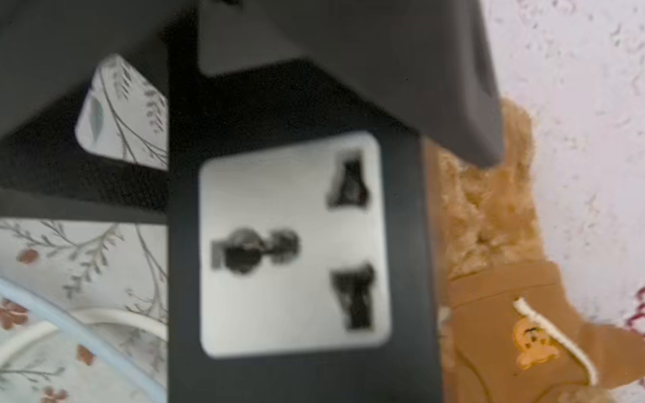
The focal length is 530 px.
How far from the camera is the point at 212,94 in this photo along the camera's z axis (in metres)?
0.105

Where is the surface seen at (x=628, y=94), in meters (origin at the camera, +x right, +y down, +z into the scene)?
(0.233, -0.073, 0.406)

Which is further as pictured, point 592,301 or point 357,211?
point 592,301

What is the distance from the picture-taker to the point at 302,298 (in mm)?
90

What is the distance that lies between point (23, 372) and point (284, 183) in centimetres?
21.9

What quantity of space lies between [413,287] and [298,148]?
3.1cm

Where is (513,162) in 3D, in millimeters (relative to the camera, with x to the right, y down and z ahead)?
(150, -26, 414)

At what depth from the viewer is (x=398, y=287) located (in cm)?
8.6

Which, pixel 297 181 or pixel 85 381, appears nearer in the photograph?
pixel 297 181

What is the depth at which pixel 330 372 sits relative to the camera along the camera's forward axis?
0.086 metres

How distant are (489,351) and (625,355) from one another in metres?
0.123

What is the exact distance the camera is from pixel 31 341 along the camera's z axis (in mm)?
256

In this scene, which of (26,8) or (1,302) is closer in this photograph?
(26,8)

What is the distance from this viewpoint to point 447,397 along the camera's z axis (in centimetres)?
8.2

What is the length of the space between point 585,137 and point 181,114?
1.326ft

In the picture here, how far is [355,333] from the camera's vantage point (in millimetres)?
86

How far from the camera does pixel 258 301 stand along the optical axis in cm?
9.3

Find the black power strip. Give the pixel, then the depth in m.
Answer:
(305, 384), 0.087 m
